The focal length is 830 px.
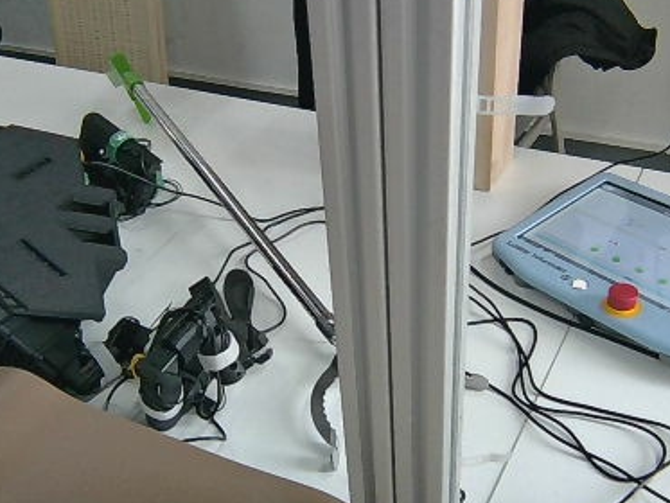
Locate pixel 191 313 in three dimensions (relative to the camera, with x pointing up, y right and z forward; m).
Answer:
(-0.051, -0.117, 0.674)

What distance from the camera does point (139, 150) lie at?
0.973 m

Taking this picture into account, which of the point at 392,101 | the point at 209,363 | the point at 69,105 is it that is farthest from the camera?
the point at 69,105

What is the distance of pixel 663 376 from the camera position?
2.466 ft

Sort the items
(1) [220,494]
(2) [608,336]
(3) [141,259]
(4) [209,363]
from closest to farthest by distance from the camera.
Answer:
1. (1) [220,494]
2. (4) [209,363]
3. (2) [608,336]
4. (3) [141,259]

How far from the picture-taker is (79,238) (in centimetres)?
76.6

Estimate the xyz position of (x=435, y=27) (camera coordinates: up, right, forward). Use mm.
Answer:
(89, 40, 335)

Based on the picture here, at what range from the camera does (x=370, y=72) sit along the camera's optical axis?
360mm

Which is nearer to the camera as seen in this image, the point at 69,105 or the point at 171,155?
the point at 171,155

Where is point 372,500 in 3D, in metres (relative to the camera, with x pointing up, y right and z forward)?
(-0.156, 0.024, 0.513)

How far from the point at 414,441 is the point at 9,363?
1.307 ft

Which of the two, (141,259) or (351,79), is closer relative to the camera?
(351,79)

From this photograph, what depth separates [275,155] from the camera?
3.609 feet

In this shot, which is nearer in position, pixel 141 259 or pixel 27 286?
pixel 27 286

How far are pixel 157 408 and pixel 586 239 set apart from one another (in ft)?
1.576

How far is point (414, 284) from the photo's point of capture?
0.404 metres

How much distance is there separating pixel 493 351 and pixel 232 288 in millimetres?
258

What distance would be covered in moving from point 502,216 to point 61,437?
0.521 meters

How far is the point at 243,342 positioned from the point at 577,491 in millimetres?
303

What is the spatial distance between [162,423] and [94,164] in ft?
1.242

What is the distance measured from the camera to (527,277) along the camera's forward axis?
85.1 cm

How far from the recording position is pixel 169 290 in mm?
902

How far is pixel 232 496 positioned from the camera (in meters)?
0.575
